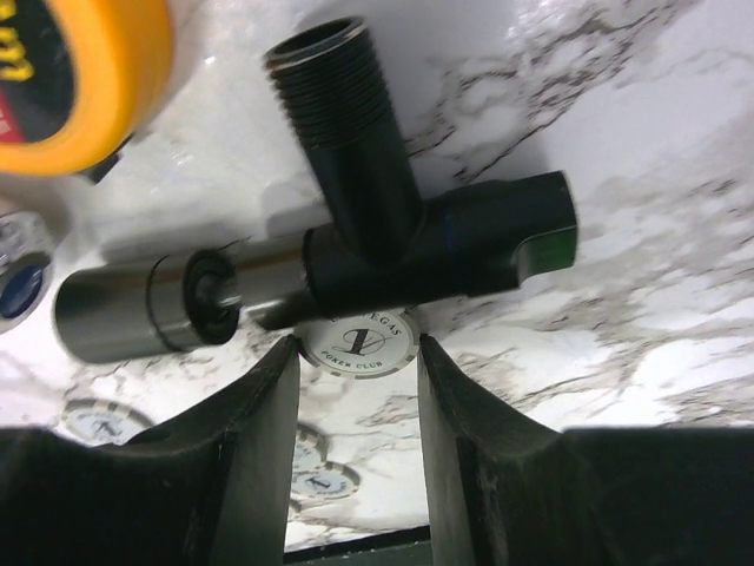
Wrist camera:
Operator: How wide do my fingers need to spread to hold the dark cylinder at (325,73)? A rough figure will do.
Robot: 2 cm
Operator: Along its longest axis, how long is the dark cylinder at (325,73)? A rough figure will do.
Robot: 5 cm
Operator: What is the direct line distance between the dark cylinder at (325,73) and the orange tape measure at (85,64)? A rough figure will do.
Robot: 4 cm
Operator: Camera distance of the dark cylinder at (325,73)? A rough figure will do.
Robot: 8 cm
